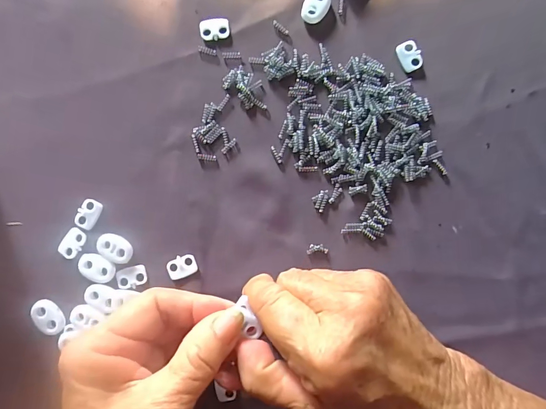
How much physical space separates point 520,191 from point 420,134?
73mm

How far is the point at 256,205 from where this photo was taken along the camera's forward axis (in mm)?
241

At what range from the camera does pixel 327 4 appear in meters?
0.239

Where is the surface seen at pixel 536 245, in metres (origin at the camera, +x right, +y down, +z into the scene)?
(0.167, 0.026, 0.240)

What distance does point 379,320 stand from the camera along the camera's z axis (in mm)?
161

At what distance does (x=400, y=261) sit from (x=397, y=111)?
9.5 centimetres

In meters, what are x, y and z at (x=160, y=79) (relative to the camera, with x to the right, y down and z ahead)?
(-0.071, -0.079, 0.240)

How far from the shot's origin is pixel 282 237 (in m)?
0.240

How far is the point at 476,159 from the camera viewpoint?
24.2 cm

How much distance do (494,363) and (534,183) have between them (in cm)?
11.8

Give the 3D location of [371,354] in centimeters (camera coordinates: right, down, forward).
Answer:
(4.1, 6.3, 15.8)

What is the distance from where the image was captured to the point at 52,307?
0.765ft

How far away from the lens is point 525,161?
0.242 meters

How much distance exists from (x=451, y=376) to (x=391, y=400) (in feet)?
0.131

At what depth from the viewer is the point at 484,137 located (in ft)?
0.799

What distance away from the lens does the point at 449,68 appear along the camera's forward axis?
24.3cm

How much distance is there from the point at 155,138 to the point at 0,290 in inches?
5.29

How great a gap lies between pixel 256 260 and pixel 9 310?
6.12 inches
